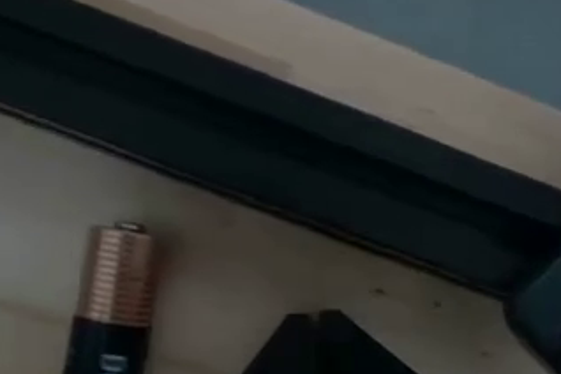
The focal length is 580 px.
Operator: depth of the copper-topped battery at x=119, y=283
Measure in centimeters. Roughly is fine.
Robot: roughly 10 cm
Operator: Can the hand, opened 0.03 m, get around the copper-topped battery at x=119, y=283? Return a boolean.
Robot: true
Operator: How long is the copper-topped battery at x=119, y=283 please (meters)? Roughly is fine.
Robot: roughly 0.02 m
